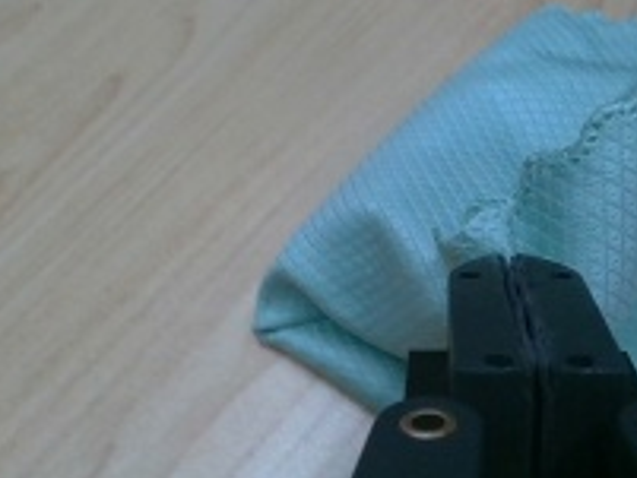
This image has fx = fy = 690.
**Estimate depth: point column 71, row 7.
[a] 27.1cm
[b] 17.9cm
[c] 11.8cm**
a

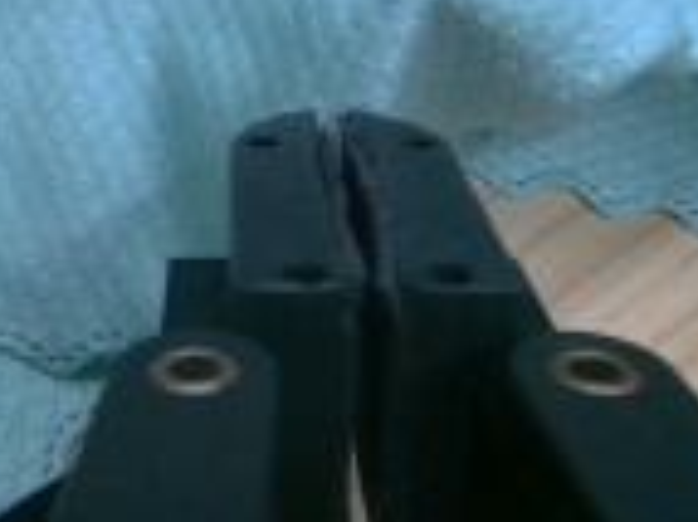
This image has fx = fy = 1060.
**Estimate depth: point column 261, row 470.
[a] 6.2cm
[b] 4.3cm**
a

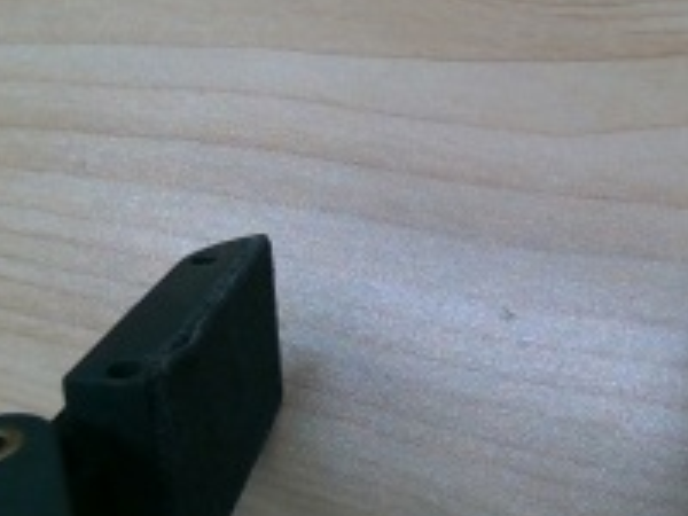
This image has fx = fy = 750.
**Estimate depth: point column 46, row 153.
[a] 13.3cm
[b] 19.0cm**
a

